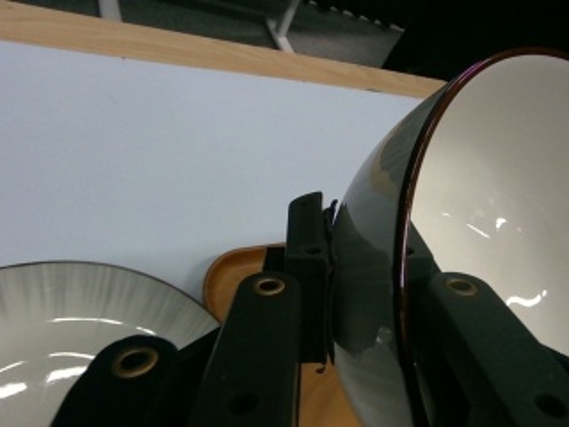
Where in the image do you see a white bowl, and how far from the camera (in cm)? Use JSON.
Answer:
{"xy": [543, 214], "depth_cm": 16.5}

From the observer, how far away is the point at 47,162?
0.866ft

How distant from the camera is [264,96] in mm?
412

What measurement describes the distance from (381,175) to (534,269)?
4.88 inches

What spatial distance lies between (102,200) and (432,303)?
0.803 feet

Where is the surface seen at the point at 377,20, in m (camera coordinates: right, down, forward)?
(0.636, -1.313, 2.584)

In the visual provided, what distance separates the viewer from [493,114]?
0.140 metres

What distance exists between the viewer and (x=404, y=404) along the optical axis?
6.9 centimetres

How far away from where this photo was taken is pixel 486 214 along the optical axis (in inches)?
6.59

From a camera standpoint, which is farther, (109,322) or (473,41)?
(473,41)

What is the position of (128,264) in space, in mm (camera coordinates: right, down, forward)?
(-95, 31, 240)

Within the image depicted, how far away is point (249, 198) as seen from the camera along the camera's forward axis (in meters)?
0.313

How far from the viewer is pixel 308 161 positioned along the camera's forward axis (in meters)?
0.372

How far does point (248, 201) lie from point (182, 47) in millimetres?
244

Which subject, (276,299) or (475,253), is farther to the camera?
(475,253)

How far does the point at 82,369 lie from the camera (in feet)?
0.635

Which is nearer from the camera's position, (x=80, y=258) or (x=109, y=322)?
(x=109, y=322)

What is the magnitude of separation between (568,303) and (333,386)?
5.47 inches
